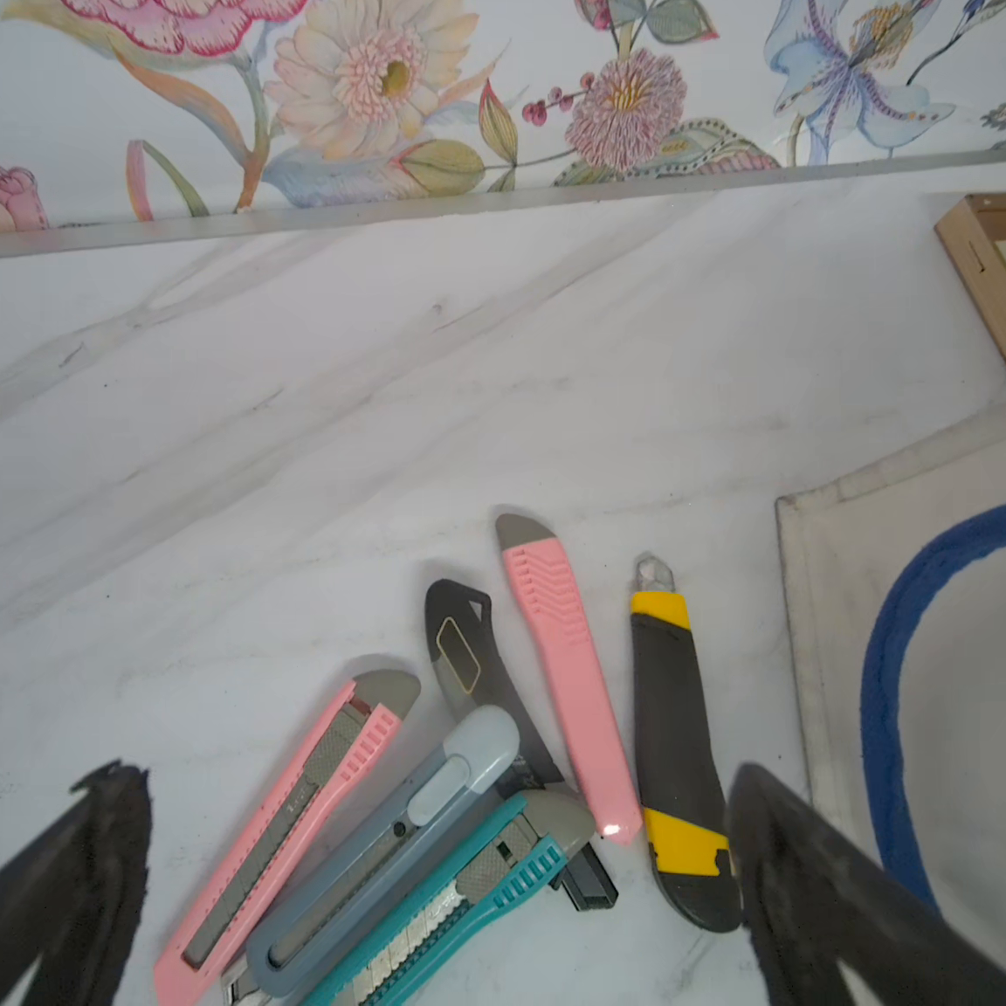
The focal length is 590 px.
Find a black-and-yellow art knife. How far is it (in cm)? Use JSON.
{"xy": [679, 785], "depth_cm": 28.3}
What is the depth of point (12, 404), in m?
0.357
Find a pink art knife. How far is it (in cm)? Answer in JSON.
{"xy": [534, 556], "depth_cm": 32.3}
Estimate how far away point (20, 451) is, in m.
0.345
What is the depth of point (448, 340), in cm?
39.1
